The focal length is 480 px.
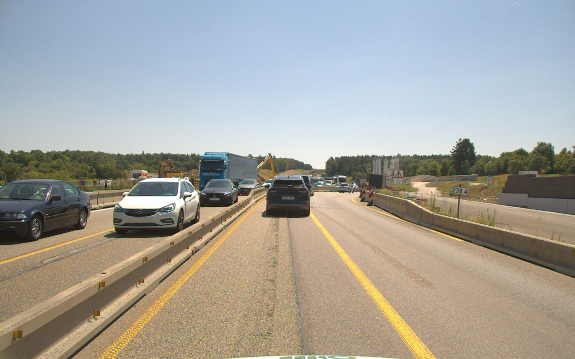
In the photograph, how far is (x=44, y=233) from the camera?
39.5ft

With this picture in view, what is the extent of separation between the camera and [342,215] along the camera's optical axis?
2036 cm

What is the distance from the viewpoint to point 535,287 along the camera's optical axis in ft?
23.7

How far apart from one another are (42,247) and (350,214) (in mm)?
13562

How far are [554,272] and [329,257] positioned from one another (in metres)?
4.04

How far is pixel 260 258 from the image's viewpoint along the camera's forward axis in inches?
362

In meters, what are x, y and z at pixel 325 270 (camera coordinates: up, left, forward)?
(-1.48, -0.55, 7.97)

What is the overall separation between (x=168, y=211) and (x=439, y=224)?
8.60 m

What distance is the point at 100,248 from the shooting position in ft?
34.3

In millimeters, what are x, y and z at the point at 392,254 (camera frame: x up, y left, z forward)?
(-1534, -2078, 10010)

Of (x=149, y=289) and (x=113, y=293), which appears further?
(x=149, y=289)

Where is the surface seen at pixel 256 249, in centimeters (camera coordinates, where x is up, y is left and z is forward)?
(-150, 78, 1049)

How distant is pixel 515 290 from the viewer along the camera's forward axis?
6.94 metres

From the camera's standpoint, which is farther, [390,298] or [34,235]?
[34,235]

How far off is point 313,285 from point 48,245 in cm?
708

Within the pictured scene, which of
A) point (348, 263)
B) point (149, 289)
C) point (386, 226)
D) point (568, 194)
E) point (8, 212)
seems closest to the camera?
point (149, 289)

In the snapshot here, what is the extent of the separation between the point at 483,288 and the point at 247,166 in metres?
51.5

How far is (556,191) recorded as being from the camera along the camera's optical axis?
229 ft

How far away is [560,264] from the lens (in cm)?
889

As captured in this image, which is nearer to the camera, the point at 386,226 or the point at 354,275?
the point at 354,275

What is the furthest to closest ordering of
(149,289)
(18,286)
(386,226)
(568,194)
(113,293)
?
(568,194) → (386,226) → (18,286) → (149,289) → (113,293)

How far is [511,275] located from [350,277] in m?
2.78

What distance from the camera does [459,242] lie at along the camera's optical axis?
40.9 feet
